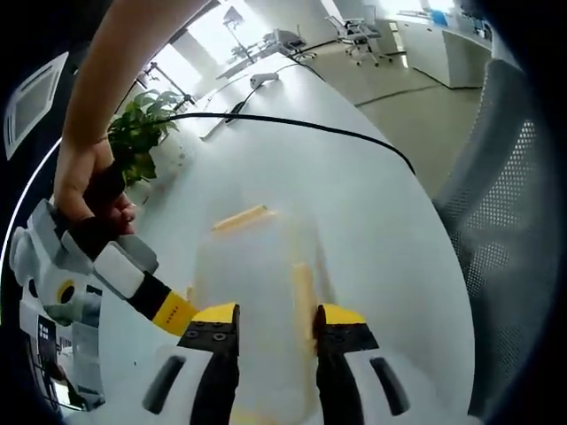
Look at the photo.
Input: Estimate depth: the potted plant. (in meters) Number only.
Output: 0.38
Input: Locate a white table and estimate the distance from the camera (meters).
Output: (354, 204), 0.20 meters
